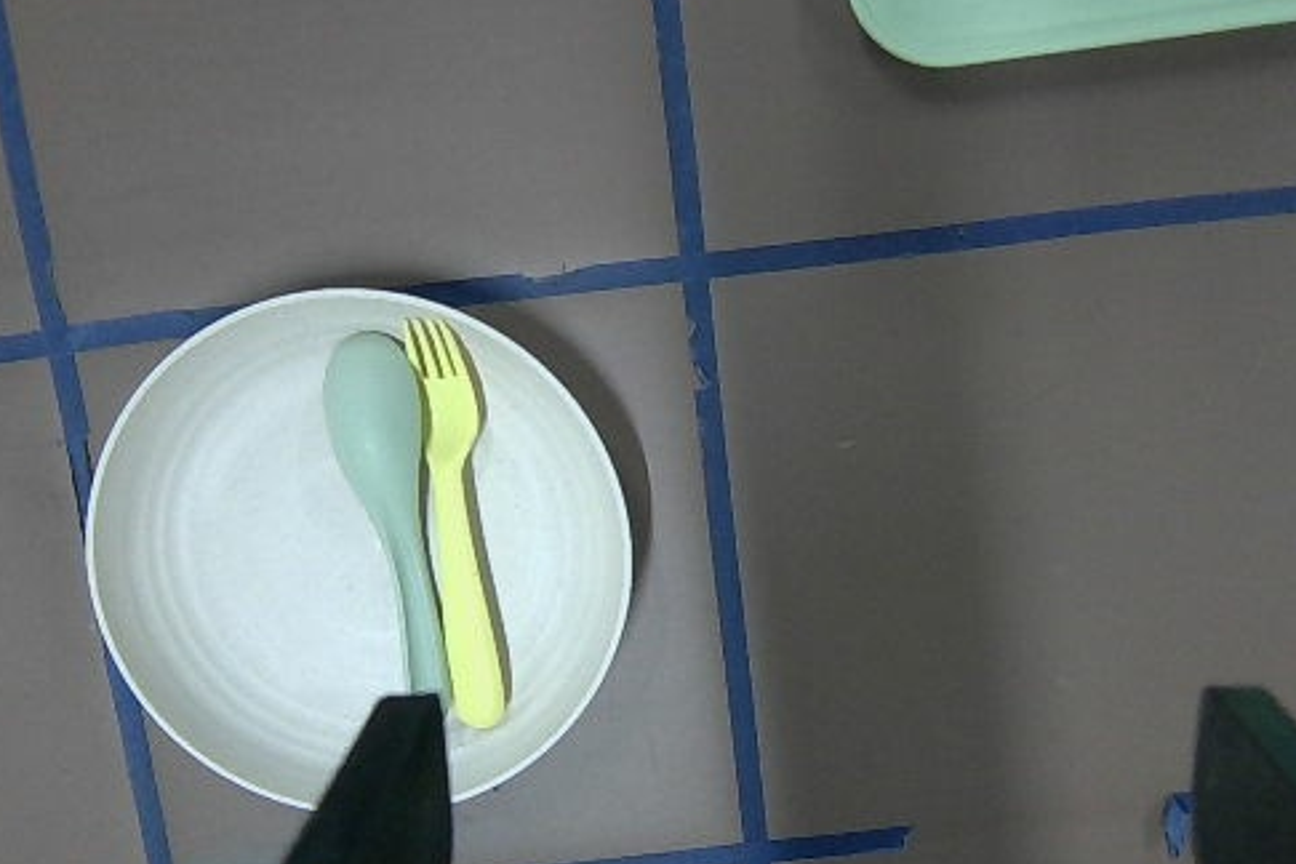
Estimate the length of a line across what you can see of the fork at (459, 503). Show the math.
Physical size ≈ 15.5 cm
Opposite edges: (436, 320), (489, 727)
Apparent size = sqrt((489 - 436)^2 + (727 - 320)^2) = 410 px
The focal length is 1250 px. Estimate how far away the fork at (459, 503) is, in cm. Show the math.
Distance = focal length * physical size / apparent size = 1250 * 15.5 / 410 = 47.3 cm
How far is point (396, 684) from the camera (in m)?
0.490
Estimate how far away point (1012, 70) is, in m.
0.454
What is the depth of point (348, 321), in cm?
45.1
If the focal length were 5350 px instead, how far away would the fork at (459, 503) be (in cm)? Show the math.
Distance = focal length * physical size / apparent size = 5350 * 15.5 / 410 = 202.3 cm
